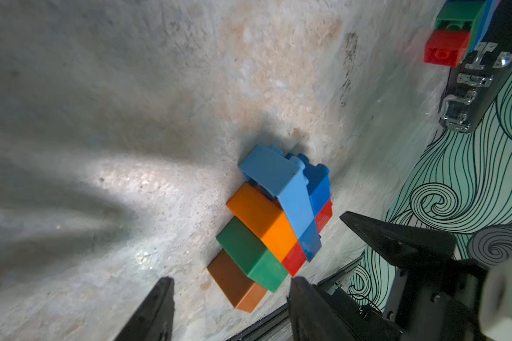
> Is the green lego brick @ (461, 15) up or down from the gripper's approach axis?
Up
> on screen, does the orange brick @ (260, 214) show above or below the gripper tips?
Above
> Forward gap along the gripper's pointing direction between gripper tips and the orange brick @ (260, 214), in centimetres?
3.5 cm
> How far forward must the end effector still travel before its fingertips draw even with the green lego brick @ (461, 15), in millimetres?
201 mm
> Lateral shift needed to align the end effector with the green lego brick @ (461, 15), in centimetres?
Right 23.5 cm
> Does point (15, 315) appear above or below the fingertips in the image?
Below
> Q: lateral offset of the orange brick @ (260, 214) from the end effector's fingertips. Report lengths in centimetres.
Right 1.6 cm
